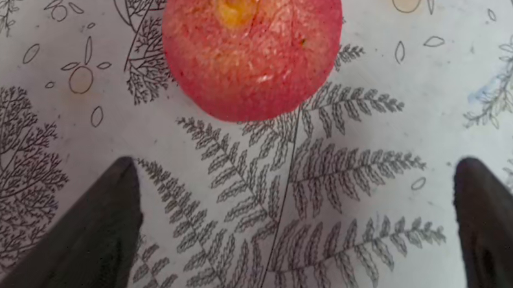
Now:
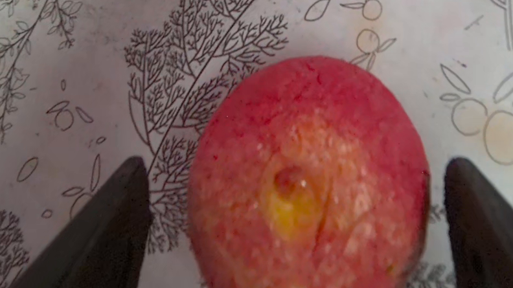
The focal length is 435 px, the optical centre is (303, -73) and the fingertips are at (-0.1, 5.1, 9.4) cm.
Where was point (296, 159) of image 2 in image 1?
out of view
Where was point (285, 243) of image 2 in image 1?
[230, 30]
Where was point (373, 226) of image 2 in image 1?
[290, 11]
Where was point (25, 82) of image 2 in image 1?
out of view
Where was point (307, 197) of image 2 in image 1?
[245, 1]
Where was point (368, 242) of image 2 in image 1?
[287, 22]
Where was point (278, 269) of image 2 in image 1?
[226, 44]
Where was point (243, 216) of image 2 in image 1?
[201, 16]
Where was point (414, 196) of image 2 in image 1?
[322, 0]
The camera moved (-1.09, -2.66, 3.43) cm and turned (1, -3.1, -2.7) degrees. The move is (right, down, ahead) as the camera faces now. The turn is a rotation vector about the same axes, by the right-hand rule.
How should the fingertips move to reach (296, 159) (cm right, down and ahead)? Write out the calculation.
In image 1: out of view, so can't triangulate
Depth by eye ~ 8.0 cm
Right of the camera ~ -0.1 cm
Down from the camera ~ 4.0 cm
Offset = (right, down, depth) - fingertips = (-0.1, 4.0, 8.0) - (-0.1, 5.1, 9.4) = (0.0, -1.1, -1.4) cm
Between the fingers? maybe
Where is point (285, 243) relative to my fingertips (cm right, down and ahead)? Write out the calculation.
In image 1: (230, 30)
Lens distortion: small
Corrected for the turn = (230, 30) rotated by (-1, 3.1, 2.7) degrees = (249, 34)
Parallax in y = 34 - 243 = -209 px
Pixels from centre = 34 - (-73) = 107 px
Depth = (focal length * move down - pixels from centre * move ahead) / parallax = (435 * (-2.66) - 107 * 3.43) / (-209) = (-1157.1 - 367.01) / (-209) = -1524.11 / (-209) = 7.3 cm
Right of the camera ~ -0.3 cm
Down from the camera ~ 5.0 cm
Offset = (right, down, depth) - fingertips = (-0.3, 5.0, 7.3) - (-0.1, 5.1, 9.4) = (-0.2, -0.1, -2.1) cm
Between the fingers? maybe
